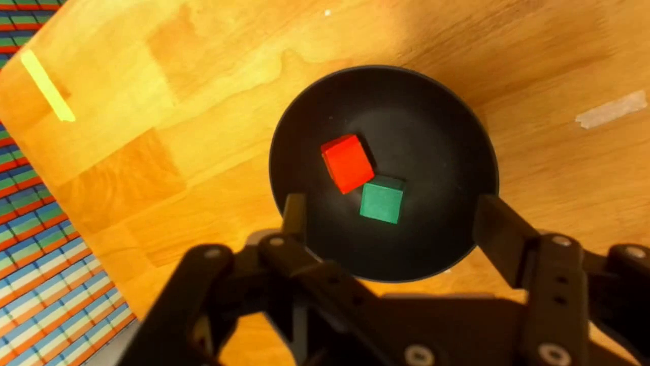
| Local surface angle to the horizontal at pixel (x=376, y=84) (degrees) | 65° |
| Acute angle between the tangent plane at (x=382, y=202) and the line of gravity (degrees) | 85° |
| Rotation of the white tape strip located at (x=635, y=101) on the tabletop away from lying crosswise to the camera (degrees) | 30° |
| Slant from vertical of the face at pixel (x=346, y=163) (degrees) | 62° |
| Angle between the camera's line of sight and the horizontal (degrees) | 60° |
